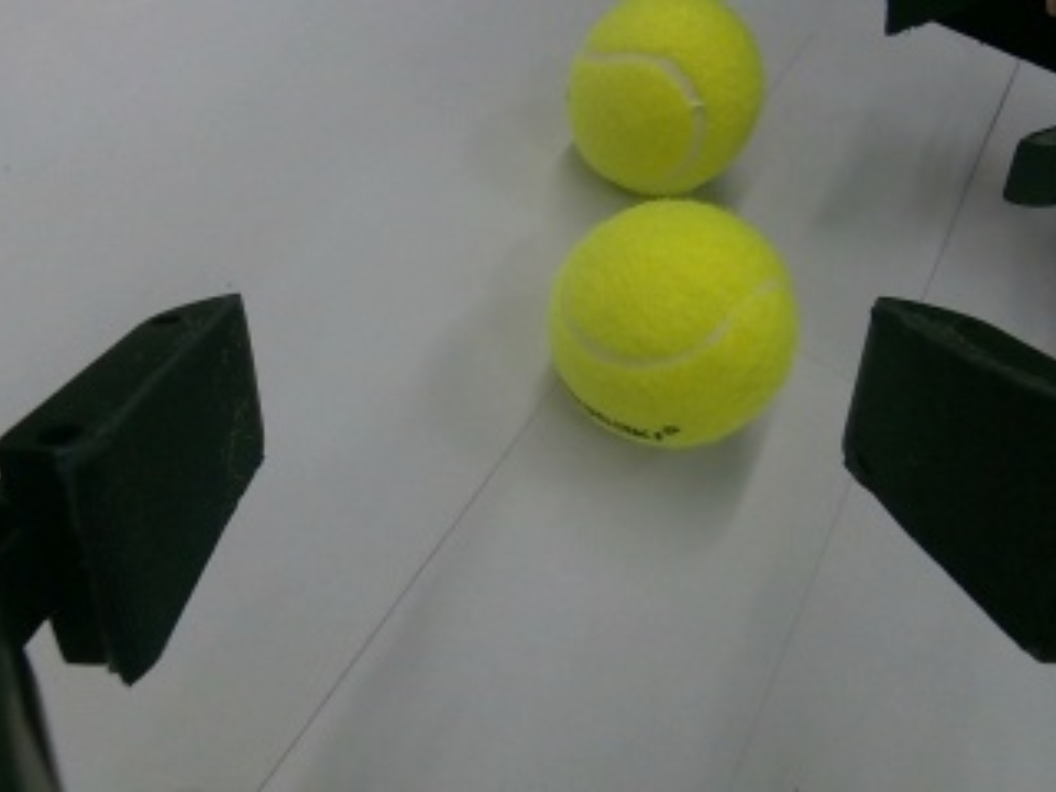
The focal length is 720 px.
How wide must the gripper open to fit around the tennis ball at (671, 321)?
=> ~62 millimeters
